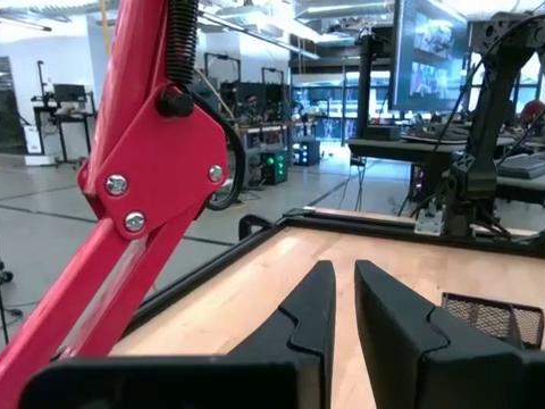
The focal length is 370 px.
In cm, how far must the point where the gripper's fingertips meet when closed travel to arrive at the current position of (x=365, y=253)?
58.5

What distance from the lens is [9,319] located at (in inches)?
83.83

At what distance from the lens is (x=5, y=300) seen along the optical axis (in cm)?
234.0

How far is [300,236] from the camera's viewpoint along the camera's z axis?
769 mm

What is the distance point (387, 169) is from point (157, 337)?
15.573 ft

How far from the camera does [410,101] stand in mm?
1329

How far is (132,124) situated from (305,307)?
8.6cm

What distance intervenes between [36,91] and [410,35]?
18.472 feet

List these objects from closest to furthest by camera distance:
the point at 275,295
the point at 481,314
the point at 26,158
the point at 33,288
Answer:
the point at 481,314
the point at 275,295
the point at 33,288
the point at 26,158

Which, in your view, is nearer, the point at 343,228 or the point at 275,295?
the point at 275,295

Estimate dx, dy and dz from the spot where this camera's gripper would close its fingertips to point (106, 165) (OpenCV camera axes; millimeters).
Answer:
(-72, -32, 12)

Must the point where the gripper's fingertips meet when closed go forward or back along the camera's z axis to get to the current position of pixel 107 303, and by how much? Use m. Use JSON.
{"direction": "forward", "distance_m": 0.023}

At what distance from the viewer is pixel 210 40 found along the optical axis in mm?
5204

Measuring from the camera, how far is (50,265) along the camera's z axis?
9.280 ft

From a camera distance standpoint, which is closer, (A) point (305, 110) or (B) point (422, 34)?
(B) point (422, 34)

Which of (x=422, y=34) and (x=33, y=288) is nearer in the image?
(x=422, y=34)

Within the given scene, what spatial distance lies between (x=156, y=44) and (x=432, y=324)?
4.53 inches

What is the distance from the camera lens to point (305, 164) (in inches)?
214.23

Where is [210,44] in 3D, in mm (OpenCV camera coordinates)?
(-849, -2218, 5214)

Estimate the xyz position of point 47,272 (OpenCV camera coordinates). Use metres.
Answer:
(-1.580, 0.477, 2.721)

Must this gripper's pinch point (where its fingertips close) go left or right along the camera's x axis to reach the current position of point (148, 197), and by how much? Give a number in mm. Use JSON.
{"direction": "left", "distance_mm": 62}

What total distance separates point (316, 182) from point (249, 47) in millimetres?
2153

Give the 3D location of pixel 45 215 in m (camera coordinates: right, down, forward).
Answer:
(-2.370, 0.115, 4.069)

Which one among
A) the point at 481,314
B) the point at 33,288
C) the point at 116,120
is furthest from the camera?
the point at 33,288

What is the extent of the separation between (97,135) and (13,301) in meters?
2.724

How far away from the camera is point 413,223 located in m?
0.784

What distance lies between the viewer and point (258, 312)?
485 mm
